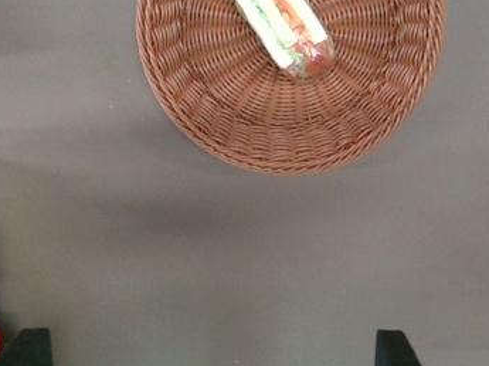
Q: State the up/down offset of the sandwich seen at (277, 4) from the gripper's pointing line in the gripper's frame. Report lengths in millimeters. Reply in plain English.
A: Roughly 134 millimeters up.
Q: Find the gripper-frame vertical offset from the pointing axis to the basket seen at (213, 97). Report lengths in millimeters. Reply in plain English.
A: You need 50 millimeters up.
Q: Tell me whether the sandwich seen at (277, 4) is left or right of the end effector. Reply in plain English.
A: Easy: right.
Q: Test item: indicate whether the basket seen at (213, 97) is located left or right of the gripper. Reply in plain English.
A: From what I can see, left.
